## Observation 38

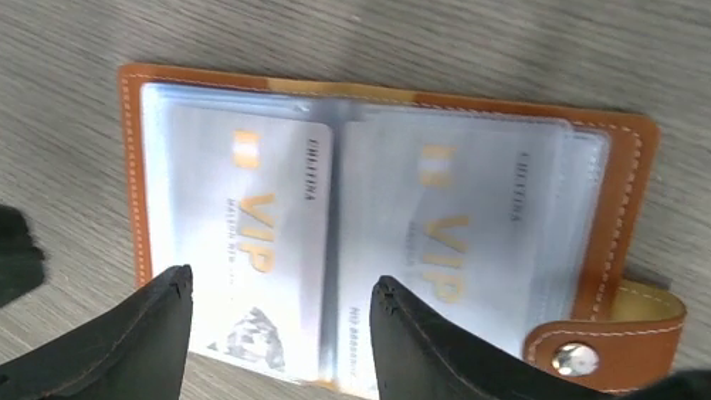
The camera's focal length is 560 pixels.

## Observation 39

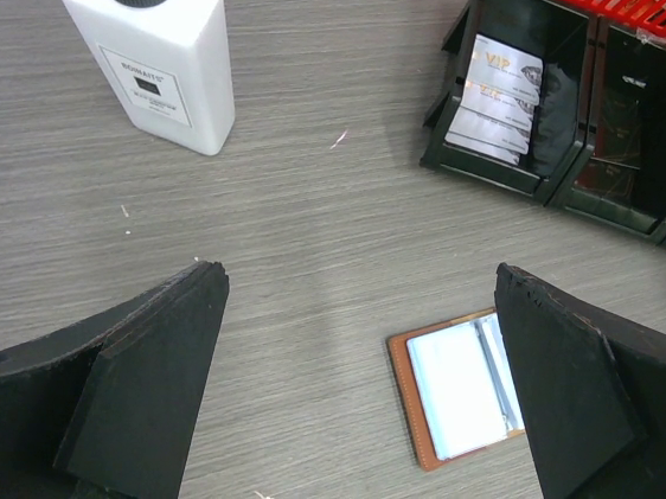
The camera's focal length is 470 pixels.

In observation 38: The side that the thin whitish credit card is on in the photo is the left.
